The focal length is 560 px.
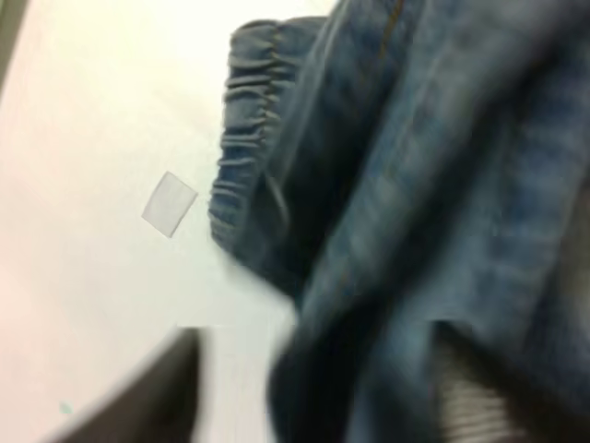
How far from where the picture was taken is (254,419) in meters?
0.272

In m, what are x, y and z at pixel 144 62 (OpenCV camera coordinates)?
(-0.075, -0.078, 0.277)

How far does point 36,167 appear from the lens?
30.2 cm

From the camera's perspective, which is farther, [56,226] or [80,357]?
[56,226]

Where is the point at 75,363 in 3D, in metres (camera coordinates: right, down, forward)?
(-0.039, 0.025, 0.100)

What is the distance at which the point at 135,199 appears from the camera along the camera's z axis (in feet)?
0.933

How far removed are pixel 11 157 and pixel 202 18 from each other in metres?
0.132

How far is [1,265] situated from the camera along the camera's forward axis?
0.314m

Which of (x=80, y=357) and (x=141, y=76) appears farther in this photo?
(x=141, y=76)

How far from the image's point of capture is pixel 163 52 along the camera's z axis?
27.3 centimetres

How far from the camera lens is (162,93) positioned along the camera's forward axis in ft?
0.902

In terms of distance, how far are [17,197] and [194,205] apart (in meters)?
0.107

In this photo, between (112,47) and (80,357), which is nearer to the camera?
(80,357)

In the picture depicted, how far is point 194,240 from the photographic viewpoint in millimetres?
276

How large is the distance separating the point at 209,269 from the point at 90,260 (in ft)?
0.224

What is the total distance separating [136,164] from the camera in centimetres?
28.3

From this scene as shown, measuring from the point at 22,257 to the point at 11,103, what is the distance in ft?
0.272

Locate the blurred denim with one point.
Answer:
(406,185)
